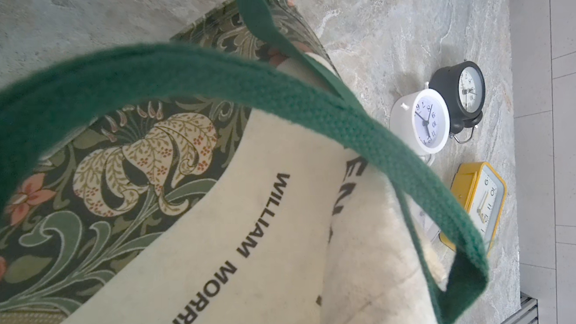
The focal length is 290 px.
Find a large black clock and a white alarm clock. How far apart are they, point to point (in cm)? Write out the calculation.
Large black clock: pixel (456, 81), depth ≈ 45.3 cm
White alarm clock: pixel (418, 112), depth ≈ 43.3 cm
Gap in the image plane ≈ 8.3 cm
Depth gap = 45.3 - 43.3 = 2.0 cm
Total distance = √(gap in the image plane² + depth gap²) = √(8.3² + 2.0²) = 8.5 cm
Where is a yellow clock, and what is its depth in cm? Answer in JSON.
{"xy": [479, 189], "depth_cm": 52.8}
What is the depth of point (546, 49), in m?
0.596
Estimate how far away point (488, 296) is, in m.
0.620
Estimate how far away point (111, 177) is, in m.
0.193
